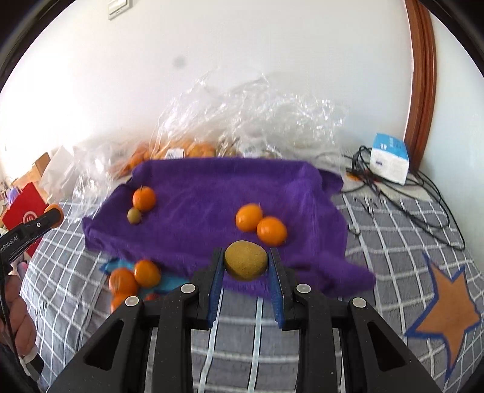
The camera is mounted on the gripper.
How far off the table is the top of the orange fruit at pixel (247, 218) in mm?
About 29 mm.
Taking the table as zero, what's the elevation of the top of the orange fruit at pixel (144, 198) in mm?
About 37 mm.
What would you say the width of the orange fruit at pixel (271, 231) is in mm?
About 36 mm.
